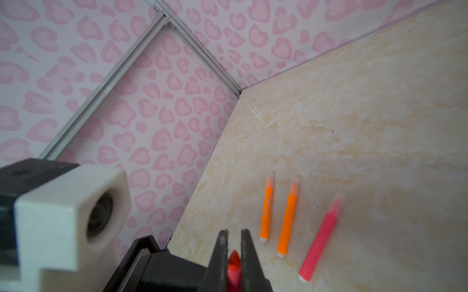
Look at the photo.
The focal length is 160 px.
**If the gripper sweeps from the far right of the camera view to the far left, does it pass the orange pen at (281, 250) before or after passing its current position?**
Before

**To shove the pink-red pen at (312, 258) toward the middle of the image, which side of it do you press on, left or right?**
Right

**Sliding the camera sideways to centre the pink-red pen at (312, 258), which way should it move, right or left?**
Right

